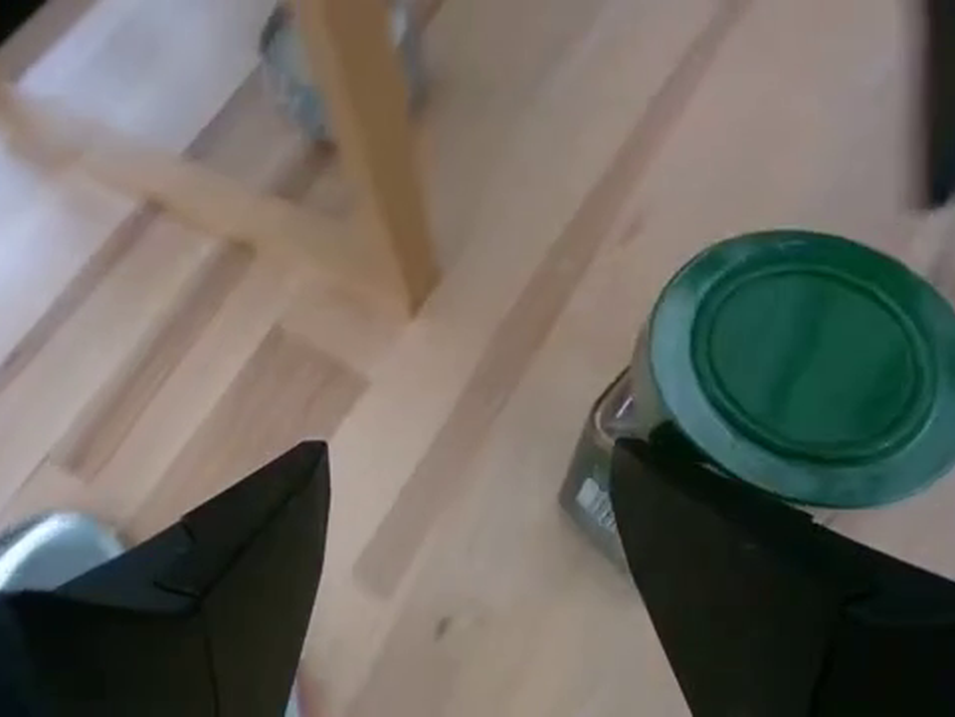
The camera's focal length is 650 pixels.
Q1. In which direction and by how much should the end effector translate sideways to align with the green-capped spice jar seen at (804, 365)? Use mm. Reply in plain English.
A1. Lining my fingers up with the green-capped spice jar seen at (804, 365) takes a sideways move of 48 mm to the right.

